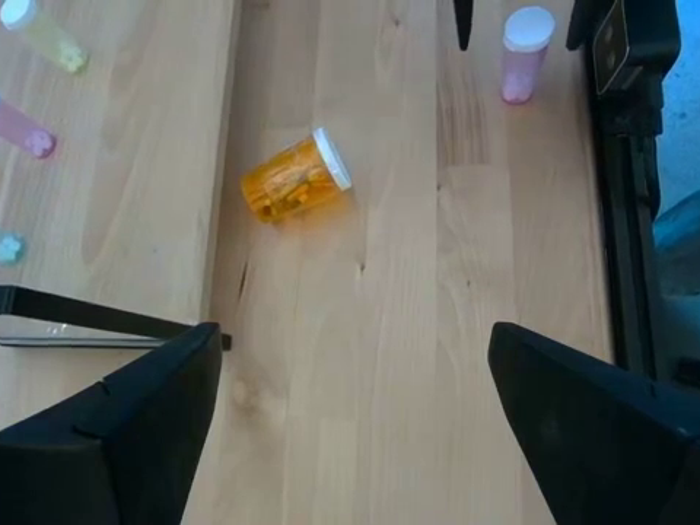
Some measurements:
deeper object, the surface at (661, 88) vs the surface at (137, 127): surface at (137, 127)
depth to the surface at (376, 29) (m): 0.378
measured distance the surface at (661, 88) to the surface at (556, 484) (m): 0.274
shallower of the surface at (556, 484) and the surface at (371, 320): surface at (556, 484)
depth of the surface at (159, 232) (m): 0.314
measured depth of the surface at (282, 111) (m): 0.375
